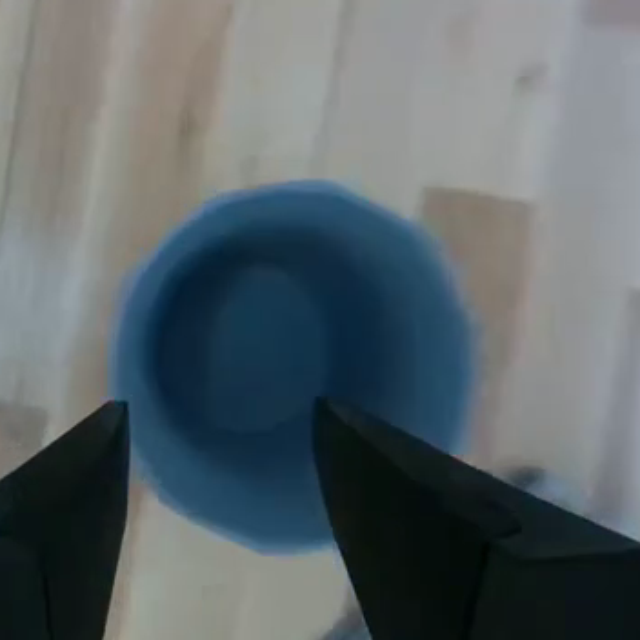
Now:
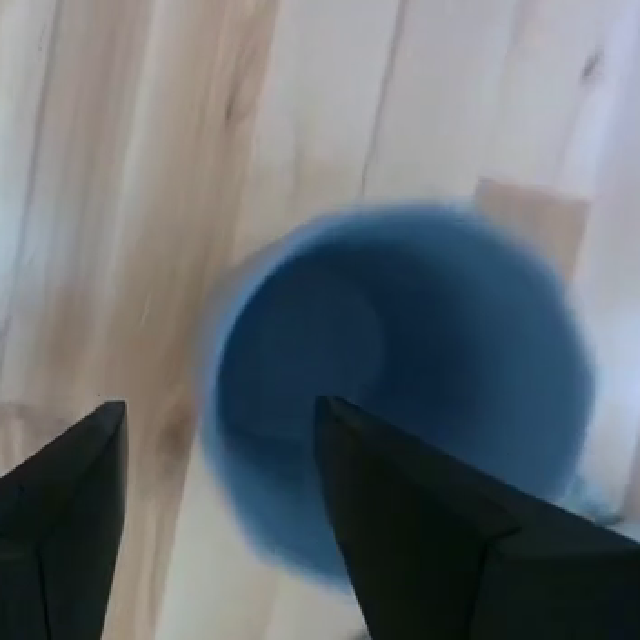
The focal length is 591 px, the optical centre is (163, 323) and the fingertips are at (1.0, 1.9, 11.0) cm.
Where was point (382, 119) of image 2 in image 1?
[327, 131]
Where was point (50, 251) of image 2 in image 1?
[21, 260]
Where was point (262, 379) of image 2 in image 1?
[219, 375]
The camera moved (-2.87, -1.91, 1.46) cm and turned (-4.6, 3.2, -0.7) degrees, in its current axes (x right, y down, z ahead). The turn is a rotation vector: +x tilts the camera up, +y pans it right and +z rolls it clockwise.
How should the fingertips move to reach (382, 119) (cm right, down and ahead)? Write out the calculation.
Same point in image 1: (327, 131)
Lens distortion: small
With the camera's turn undone = (327, 131) rotated by (4.6, -3.2, 0.7) degrees = (299, 82)
Shift in x = 299 - 382 = -83 px
Pixels from centre = 299 - 163 = 136 px
Depth = (focal length * move right - pixels from centre * move ahead) / shift = (591 * (-2.87) - 136 * 1.46) / (-83) = (-1696.17 - 198.56) / (-83) = -1894.73 / (-83) = 22.8 cm
Right of the camera = (x - centre x) * depth / focal length = (382 - 163) * 22.8 / 591 = 8.4 cm
Down from the camera = (y - centre y) * depth / focal length = (119 - 323) * 22.8 / 591 = -7.9 cm
Offset = (right, down, depth) - fingertips = (8.4, -7.9, 22.8) - (1.0, 1.9, 11.0) = (7.4, -9.8, 11.8) cm
Would the fingertips close on that exact spot? no
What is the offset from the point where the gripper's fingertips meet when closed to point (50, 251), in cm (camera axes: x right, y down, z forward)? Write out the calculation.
Same point in image 1: (21, 260)
Lens distortion: small
With the camera's turn undone = (21, 260) rotated by (4.6, -3.2, 0.7) degrees = (-15, 208)
Shift in x = -15 - 50 = -65 px
Pixels from centre = -15 - 163 = -178 px
Depth = (focal length * move right - pixels from centre * move ahead) / shift = (591 * (-2.87) - (-178) * 1.46) / (-65) = (-1696.17 - (-259.88)) / (-65) = -1436.29 / (-65) = 22.1 cm
Right of the camera = (x - centre x) * depth / focal length = (50 - 163) * 22.1 / 591 = -4.2 cm
Down from the camera = (y - centre y) * depth / focal length = (251 - 323) * 22.1 / 591 = -2.7 cm
Offset = (right, down, depth) - fingertips = (-4.2, -2.7, 22.1) - (1.0, 1.9, 11.0) = (-5.2, -4.6, 11.1) cm
Would the fingertips close on that exact spot? no
